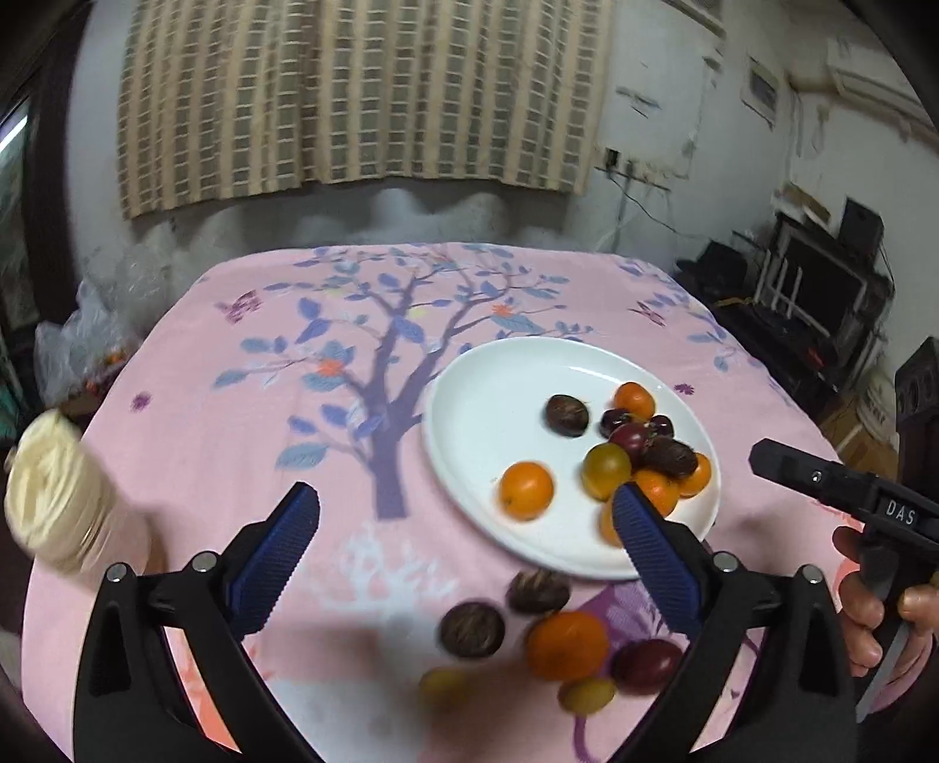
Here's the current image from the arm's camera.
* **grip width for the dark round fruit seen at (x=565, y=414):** 4.0 cm
